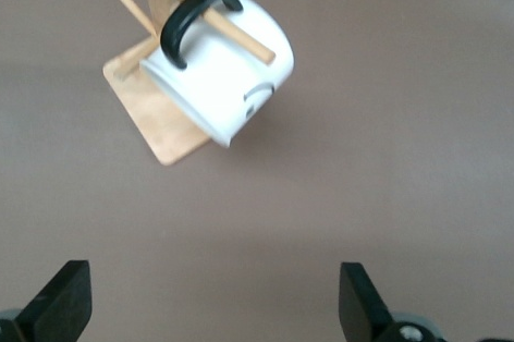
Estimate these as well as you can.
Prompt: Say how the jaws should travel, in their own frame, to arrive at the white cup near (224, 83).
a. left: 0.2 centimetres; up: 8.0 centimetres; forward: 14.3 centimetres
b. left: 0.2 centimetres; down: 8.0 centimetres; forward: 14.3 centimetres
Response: a. left: 0.2 centimetres; up: 8.0 centimetres; forward: 14.3 centimetres

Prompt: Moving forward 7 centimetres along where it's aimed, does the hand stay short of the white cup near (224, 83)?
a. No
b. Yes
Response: b. Yes

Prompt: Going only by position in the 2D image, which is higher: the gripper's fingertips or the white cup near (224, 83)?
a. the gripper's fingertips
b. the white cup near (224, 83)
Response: b. the white cup near (224, 83)

